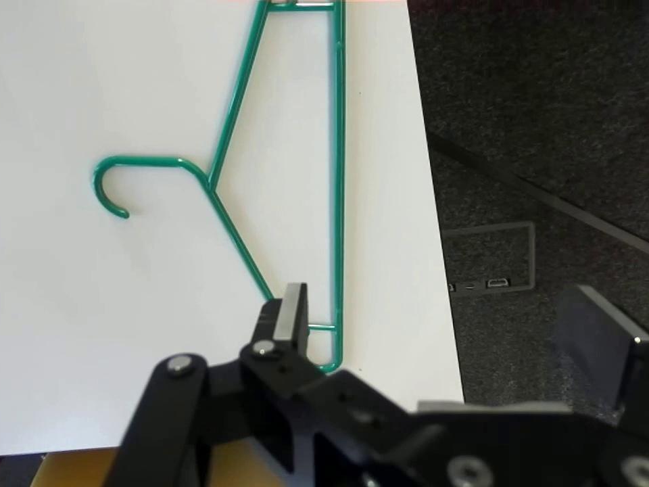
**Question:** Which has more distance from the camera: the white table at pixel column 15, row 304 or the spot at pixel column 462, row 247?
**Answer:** The spot at pixel column 462, row 247, it's more distant.

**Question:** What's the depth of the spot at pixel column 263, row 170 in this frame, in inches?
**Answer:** Estimated at 16.1 in.

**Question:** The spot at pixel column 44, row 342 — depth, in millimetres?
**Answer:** Maybe 549 mm.

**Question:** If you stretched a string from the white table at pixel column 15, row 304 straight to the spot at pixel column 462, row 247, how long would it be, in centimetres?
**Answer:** The distance is about 101.4 cm.

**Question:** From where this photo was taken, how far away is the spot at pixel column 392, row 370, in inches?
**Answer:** Estimated at 19.6 in.

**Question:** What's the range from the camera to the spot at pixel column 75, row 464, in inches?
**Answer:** Looks like 30.0 in.

